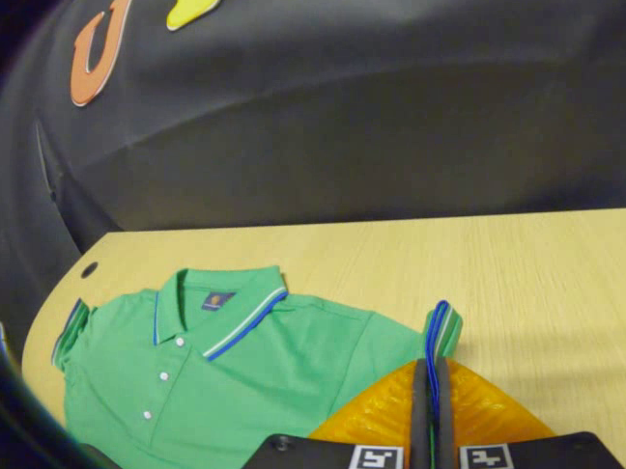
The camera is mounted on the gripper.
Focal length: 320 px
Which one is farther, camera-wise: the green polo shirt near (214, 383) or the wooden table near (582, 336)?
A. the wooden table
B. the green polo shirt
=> B.
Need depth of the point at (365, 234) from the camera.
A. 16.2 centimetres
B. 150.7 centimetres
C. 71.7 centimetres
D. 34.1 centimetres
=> D.
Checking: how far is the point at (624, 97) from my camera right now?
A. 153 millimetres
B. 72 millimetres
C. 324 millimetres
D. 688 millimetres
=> A.
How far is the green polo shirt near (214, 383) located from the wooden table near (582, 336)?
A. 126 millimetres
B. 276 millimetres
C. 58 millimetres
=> B.
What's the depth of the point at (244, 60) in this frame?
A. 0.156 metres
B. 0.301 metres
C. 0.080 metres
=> B.
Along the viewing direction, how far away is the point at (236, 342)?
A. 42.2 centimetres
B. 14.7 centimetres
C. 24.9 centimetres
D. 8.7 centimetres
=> C.
